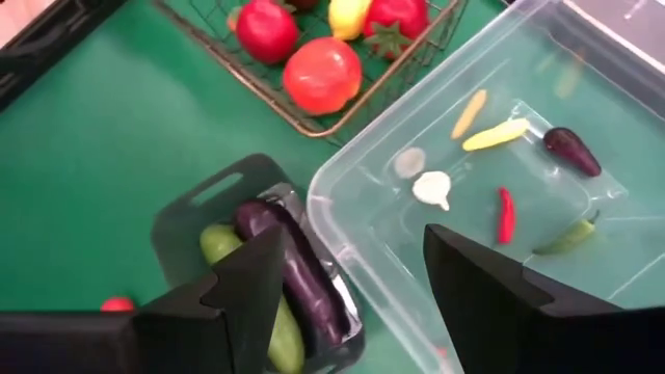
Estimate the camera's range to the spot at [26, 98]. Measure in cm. roughly 51.6cm
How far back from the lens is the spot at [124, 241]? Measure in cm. roughly 41.7cm
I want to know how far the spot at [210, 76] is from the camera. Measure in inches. roughly 17.4in
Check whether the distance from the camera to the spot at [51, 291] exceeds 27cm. yep
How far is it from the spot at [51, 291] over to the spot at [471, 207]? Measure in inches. roughly 20.2in
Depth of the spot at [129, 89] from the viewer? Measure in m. roughly 0.469m
